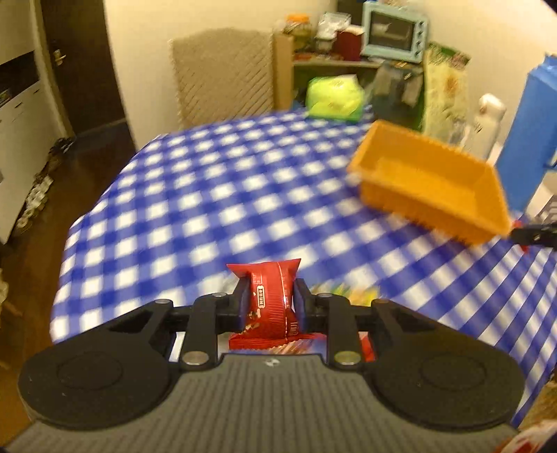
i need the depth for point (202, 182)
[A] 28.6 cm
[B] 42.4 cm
[B]
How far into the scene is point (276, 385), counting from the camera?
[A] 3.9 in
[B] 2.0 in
[B]
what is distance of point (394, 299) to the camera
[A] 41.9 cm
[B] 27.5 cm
[B]
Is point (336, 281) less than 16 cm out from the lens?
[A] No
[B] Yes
[A]
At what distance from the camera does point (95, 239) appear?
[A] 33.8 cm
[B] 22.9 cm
[A]
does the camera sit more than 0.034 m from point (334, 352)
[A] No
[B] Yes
[B]
